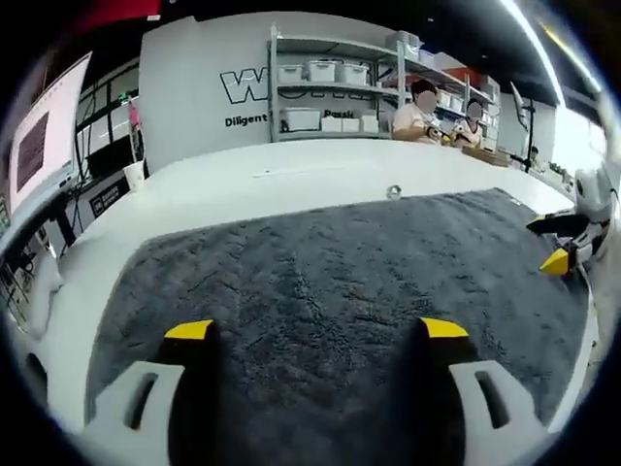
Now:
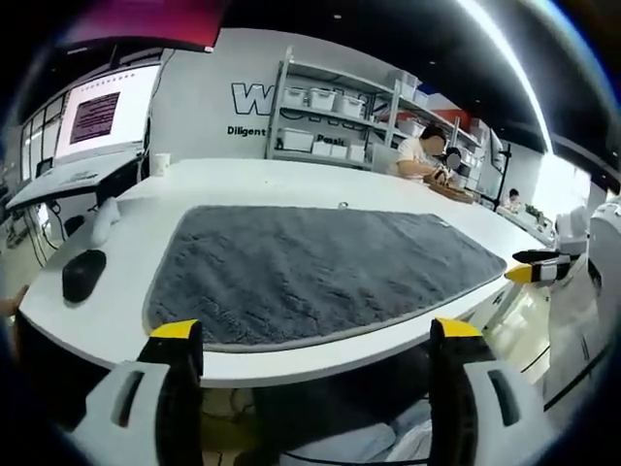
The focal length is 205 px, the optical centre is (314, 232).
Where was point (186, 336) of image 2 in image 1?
on the gripper
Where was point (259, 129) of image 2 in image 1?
[259, 115]
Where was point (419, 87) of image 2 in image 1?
[422, 47]
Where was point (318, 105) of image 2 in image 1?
[319, 78]
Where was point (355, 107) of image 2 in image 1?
[359, 74]
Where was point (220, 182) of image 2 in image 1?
[200, 184]
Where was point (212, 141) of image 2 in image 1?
[211, 136]
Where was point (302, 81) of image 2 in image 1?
[295, 56]
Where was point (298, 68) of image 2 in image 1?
[288, 43]
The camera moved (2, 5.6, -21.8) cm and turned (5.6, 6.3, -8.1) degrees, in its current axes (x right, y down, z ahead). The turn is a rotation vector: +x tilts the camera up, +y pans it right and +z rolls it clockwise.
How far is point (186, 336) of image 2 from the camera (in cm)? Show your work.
Match in image 1: it moves with the camera, so can't triangulate
Estimated depth ≈ 8.0 cm
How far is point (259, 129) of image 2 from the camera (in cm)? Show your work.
Match in image 1: (259, 115)
Lens distortion: too large to triangulate
Estimated depth ≈ 251.6 cm
